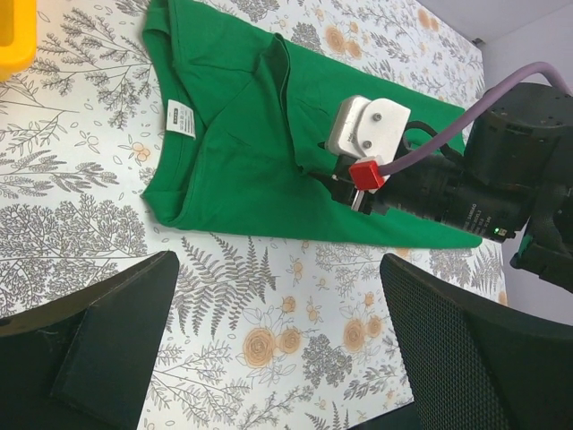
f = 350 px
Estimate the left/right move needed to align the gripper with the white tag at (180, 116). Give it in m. 0.094m left.
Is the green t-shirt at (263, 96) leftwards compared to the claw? Yes.
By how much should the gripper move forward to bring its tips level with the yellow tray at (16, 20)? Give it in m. 0.150m.
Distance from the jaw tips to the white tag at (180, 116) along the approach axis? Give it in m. 0.204m.
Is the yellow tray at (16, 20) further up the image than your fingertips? Yes.
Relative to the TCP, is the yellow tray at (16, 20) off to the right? No.
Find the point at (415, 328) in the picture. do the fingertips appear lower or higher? Higher.
